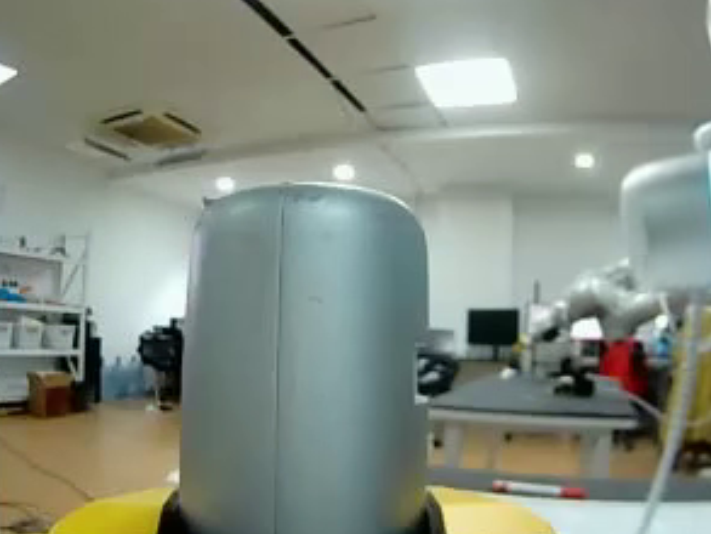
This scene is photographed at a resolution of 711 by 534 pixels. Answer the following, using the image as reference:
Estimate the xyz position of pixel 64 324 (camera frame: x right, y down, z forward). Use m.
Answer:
(-2.769, 0.546, 4.332)

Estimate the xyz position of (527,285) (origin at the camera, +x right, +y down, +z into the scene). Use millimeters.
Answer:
(1659, 171, 4754)

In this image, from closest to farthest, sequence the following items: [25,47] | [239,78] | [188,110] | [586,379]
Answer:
1. [586,379]
2. [25,47]
3. [239,78]
4. [188,110]

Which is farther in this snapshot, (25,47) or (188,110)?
(188,110)

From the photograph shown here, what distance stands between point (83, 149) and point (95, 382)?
2.32 meters

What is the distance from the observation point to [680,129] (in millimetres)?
3512

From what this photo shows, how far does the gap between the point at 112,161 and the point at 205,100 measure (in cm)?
184.2

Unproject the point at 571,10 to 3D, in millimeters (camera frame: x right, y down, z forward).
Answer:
(1208, -1392, 2390)

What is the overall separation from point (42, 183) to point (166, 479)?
3.24 metres

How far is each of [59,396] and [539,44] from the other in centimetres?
458.3

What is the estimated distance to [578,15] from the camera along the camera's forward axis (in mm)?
2418

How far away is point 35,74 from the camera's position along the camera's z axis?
9.561 feet

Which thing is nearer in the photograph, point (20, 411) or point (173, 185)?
point (20, 411)

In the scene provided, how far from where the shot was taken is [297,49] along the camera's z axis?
2.94 metres

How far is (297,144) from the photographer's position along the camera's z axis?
452.3cm

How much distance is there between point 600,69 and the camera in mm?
2940

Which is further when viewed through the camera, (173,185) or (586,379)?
(173,185)

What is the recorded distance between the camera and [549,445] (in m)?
3.61

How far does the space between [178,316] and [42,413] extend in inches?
89.02

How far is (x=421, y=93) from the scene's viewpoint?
3.54 metres

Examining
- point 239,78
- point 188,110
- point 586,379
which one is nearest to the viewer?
point 586,379

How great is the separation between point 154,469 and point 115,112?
2.76 meters

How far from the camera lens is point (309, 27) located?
2.71m
